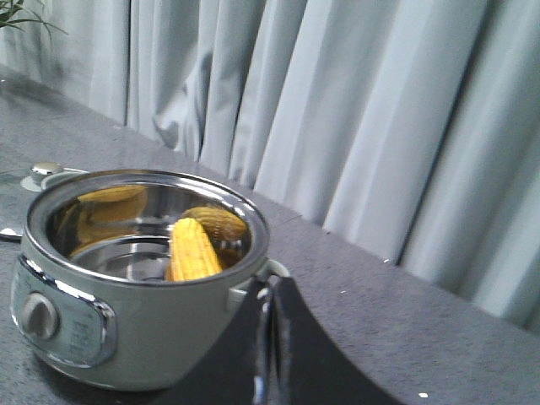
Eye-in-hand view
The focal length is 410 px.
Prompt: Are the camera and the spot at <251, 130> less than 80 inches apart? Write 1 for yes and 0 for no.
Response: 1

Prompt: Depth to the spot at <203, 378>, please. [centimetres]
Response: Close to 6.9 centimetres.

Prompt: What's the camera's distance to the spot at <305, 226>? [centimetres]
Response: Roughly 77.4 centimetres.

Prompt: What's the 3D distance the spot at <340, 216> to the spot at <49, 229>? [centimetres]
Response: That's roughly 50.1 centimetres.

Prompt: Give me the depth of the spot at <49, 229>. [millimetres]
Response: Roughly 389 millimetres.

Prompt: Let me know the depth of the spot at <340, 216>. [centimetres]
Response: It's roughly 76.3 centimetres from the lens.

